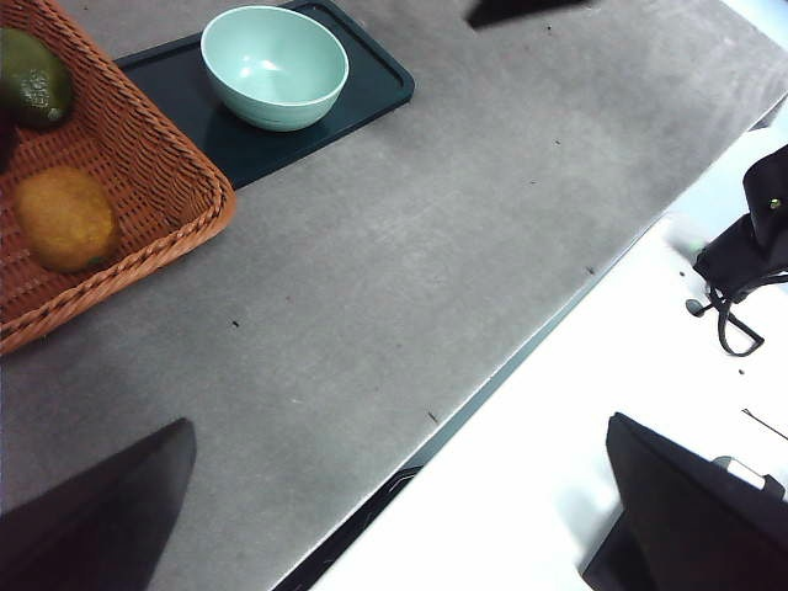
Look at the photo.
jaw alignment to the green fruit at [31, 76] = 261 mm to the left, 78 mm up
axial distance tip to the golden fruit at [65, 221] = 239 mm
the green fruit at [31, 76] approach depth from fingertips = 315 mm
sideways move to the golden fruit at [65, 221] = 211 mm to the left
